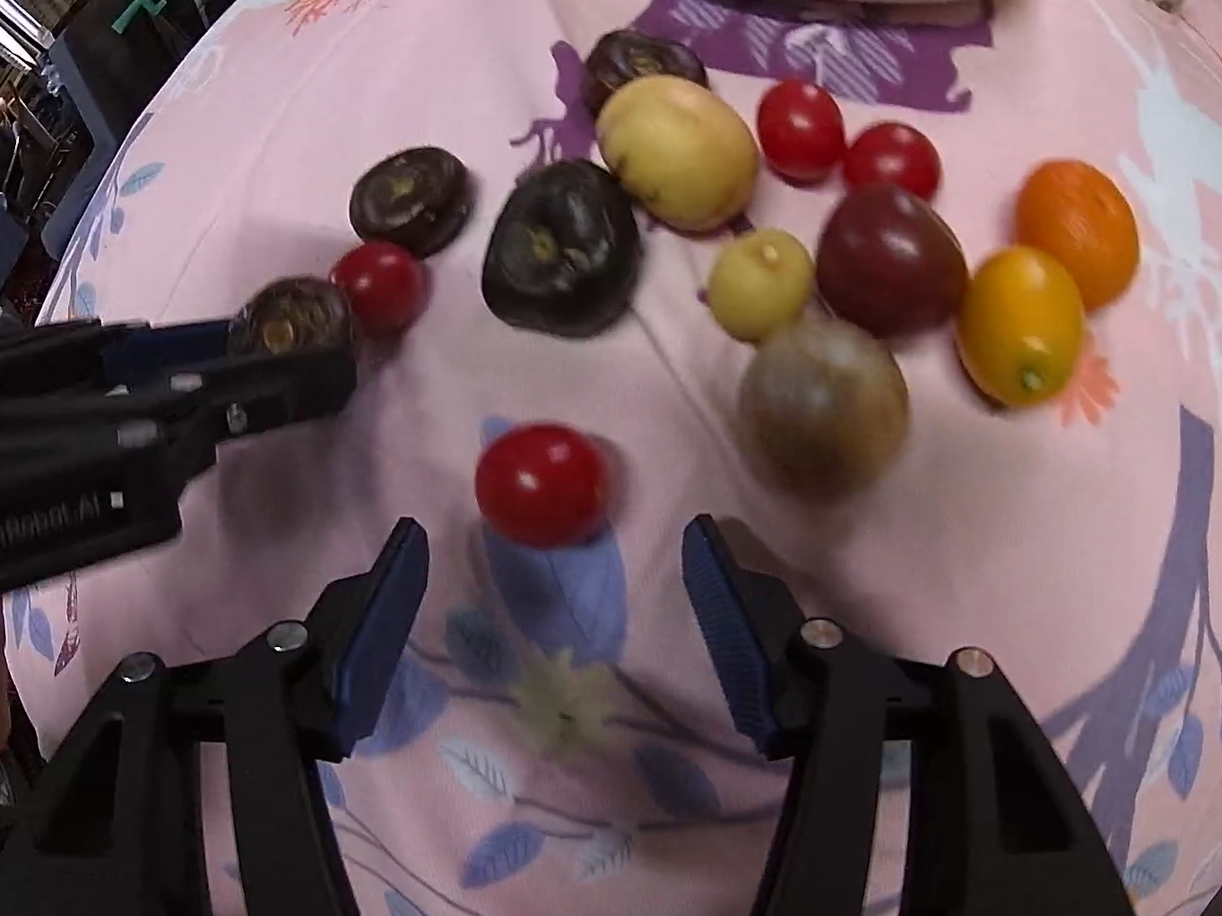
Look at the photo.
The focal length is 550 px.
the red cherry tomato @ (539, 483) aperture needed - 3.1 centimeters
camera depth of the red cherry tomato @ (539, 483) - 12.0 centimeters
range to the kumquat @ (1019, 323) - 9.0 centimeters
